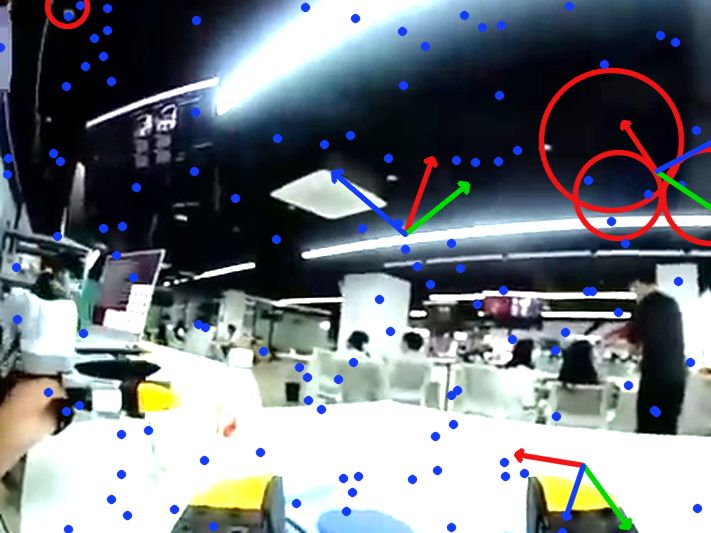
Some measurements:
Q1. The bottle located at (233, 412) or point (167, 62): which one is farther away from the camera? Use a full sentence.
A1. Of the pair the bottle located at (233, 412) and point (167, 62), the one farther out is point (167, 62).

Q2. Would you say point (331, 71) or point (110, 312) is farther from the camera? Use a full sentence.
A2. Given point (331, 71) and point (110, 312), the farther one from the lens is point (331, 71).

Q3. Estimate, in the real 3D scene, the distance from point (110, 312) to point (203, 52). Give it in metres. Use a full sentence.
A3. Taking depth into account, point (110, 312) and point (203, 52) are 2.26m apart.

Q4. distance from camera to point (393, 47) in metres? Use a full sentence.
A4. Point (393, 47) appears at a camera distance of 2.28m.

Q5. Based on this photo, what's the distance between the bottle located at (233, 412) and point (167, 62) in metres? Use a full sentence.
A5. The segment joining the bottle located at (233, 412) and point (167, 62) has a length of 2.96m.

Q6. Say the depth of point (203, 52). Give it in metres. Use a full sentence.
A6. The picture puts point (203, 52) at a depth of 2.23m.

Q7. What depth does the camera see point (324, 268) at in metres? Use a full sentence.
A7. The camera sees point (324, 268) at a depth of 5.51m.

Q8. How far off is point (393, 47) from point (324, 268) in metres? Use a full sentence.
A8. From point (324, 268) to point (393, 47) it is 3.68m.

